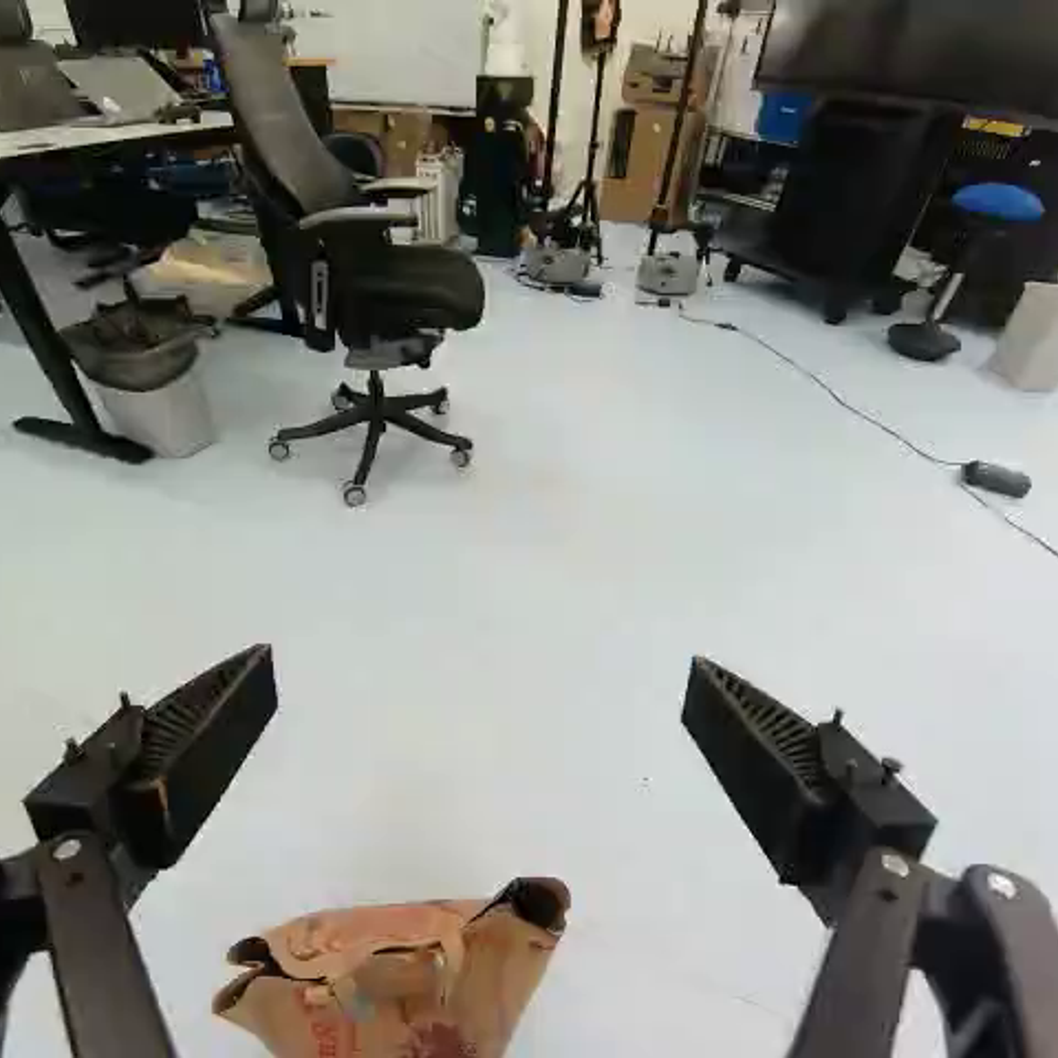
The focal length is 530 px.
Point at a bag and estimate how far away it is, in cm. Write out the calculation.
Location: (437, 979)
Opposite edges: (250, 968), (545, 968)
Apparent size = 545 - 250 = 295 px
True size: about 31.5 cm
Distance = focal length * true size / apparent size = 530 * 31.5 / 295 = 56.6 cm
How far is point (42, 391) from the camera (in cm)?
223.6
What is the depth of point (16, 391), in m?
2.233
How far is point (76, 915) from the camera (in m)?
0.090
